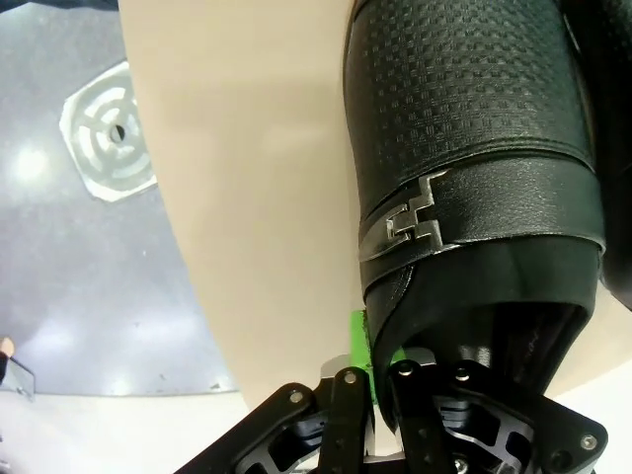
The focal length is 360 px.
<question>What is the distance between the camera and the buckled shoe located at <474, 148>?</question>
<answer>9.6 centimeters</answer>
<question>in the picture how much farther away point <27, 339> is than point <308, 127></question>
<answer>120.2 centimeters</answer>
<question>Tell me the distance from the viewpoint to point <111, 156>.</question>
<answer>62.8 centimeters</answer>
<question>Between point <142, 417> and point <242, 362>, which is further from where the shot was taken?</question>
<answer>point <142, 417></answer>
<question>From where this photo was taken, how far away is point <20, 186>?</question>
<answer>103.5 centimeters</answer>
